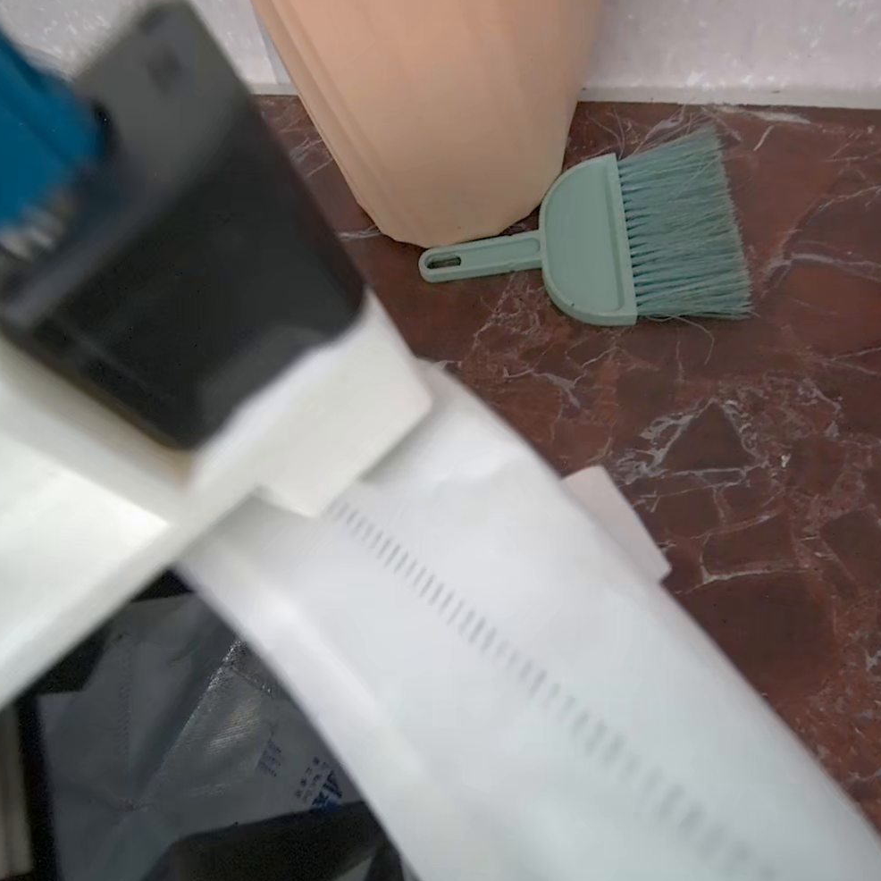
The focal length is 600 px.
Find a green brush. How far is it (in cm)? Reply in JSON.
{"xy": [632, 248], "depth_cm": 37.5}
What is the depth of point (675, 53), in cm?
42.5
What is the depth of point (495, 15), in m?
0.269
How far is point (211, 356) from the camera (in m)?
0.066
